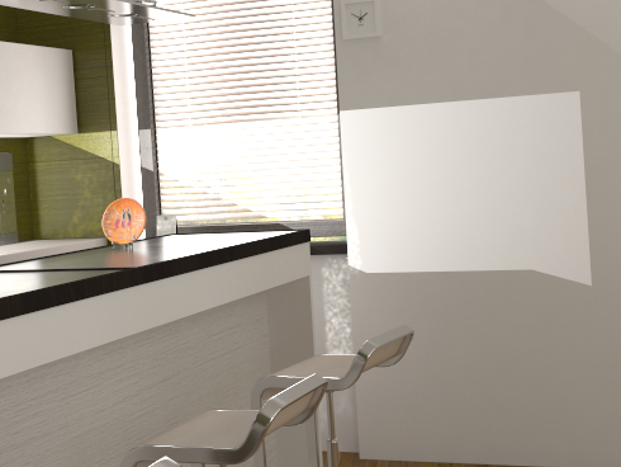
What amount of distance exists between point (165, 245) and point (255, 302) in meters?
0.56

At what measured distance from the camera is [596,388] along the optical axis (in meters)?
4.91

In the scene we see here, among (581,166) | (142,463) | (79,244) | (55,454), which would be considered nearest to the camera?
(142,463)

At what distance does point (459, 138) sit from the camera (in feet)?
16.5

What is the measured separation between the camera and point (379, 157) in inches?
204

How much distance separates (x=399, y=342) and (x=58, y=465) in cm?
119

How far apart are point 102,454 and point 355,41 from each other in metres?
2.41

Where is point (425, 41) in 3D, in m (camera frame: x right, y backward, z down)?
(0.52, -5.05, -0.86)

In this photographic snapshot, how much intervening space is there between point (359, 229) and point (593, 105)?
47.0 inches

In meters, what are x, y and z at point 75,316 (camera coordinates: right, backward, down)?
(-0.64, -3.08, 0.23)

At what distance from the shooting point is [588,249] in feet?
16.0

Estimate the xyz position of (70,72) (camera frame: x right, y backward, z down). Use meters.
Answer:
(-1.24, -5.78, -0.83)

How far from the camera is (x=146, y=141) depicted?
5.89m

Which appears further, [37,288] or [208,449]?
[37,288]

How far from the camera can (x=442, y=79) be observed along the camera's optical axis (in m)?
5.04

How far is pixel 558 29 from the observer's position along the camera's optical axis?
15.9ft

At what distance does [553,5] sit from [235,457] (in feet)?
9.44

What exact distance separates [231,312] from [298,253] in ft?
1.27

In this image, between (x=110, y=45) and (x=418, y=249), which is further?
(x=110, y=45)

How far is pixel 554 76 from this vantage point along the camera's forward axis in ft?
16.0

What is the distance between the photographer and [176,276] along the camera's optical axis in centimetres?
364

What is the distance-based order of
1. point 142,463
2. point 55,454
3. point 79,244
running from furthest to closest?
point 79,244
point 55,454
point 142,463

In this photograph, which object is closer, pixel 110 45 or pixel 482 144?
pixel 482 144
